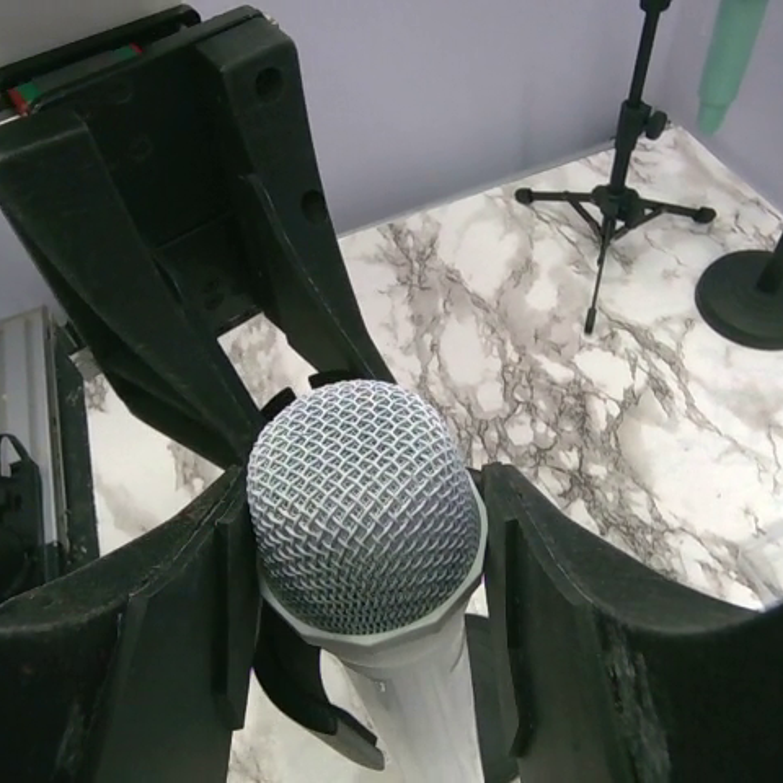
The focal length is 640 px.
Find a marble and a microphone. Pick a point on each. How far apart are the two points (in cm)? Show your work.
Marble: at (690, 447), depth ~ 51.2 cm
Microphone: at (369, 514), depth ~ 10.5 cm
Offset across the image ~ 23.7 cm
Depth offset = 51.2 - 10.5 = 40.7 cm
Total distance = sqrt(offset across the image**2 + depth offset**2) = sqrt(23.7**2 + 40.7**2) = 47.1 cm
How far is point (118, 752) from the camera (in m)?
0.07
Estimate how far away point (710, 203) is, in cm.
65.7
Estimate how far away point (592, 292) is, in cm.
60.9
